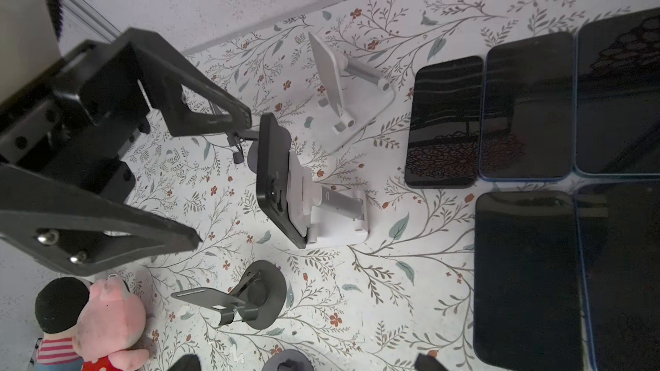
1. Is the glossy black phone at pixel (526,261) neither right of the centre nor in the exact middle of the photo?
no
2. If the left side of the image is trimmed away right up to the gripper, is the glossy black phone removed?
no
